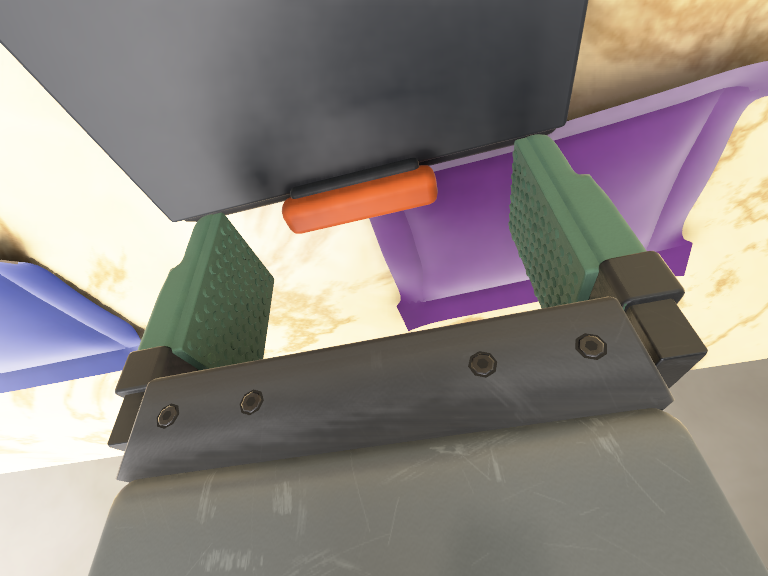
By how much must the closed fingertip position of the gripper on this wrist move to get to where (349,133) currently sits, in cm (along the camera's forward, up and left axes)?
(-0.7, 2.8, 0.8)

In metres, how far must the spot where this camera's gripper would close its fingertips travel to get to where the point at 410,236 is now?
0.07

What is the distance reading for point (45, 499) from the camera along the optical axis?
4.528ft

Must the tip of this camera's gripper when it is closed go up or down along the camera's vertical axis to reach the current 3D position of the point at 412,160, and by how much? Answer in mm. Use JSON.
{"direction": "up", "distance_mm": 22}

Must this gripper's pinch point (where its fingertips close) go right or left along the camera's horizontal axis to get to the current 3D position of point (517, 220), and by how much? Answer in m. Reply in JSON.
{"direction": "right", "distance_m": 0.048}

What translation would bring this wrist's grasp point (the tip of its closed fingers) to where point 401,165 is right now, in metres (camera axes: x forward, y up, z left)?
(0.002, 0.020, -0.010)

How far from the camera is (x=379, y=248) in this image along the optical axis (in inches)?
8.53

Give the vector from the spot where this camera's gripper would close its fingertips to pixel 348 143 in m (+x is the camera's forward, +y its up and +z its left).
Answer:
(-0.004, 0.026, 0.009)

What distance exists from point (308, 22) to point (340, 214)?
0.194 ft

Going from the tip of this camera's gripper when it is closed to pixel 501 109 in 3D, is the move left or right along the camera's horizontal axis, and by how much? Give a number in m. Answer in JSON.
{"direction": "right", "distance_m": 0.042}

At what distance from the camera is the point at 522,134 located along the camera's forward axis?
0.419 feet

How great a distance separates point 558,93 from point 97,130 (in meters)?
0.15

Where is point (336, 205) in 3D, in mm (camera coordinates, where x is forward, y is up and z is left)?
(134, 31, 18)

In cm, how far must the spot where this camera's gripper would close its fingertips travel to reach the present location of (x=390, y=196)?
1.1

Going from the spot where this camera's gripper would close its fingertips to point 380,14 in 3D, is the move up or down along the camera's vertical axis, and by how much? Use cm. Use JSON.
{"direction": "up", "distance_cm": 4.9}

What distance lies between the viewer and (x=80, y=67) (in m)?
0.10

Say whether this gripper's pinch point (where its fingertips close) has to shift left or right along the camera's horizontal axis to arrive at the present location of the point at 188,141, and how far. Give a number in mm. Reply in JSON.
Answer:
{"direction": "left", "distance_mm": 62}

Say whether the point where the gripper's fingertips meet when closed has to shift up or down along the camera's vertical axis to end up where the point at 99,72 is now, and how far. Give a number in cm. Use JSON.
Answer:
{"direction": "up", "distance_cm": 3.7}

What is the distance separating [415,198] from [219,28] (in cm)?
7.6

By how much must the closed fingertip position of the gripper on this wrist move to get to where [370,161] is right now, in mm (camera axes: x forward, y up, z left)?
(3, 22, 2)
